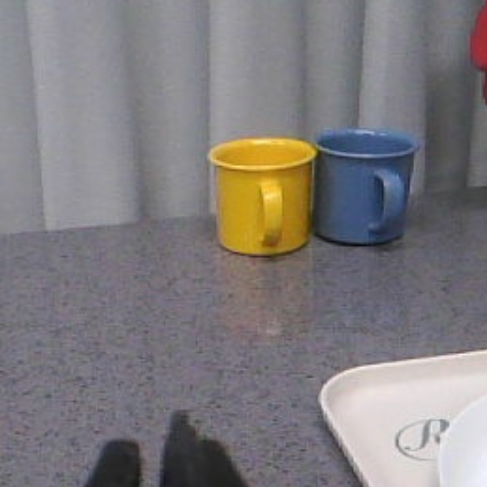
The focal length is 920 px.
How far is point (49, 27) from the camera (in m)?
0.674
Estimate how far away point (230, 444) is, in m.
0.449
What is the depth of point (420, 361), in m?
0.481
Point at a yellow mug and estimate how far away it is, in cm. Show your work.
Location: (264, 175)
Edges: (217, 196), (311, 196)
Apparent size = 311 - 217 = 94 px
Physical size: about 6.7 cm
Distance = focal length * physical size / apparent size = 920 * 6.7 / 94 = 65.6 cm
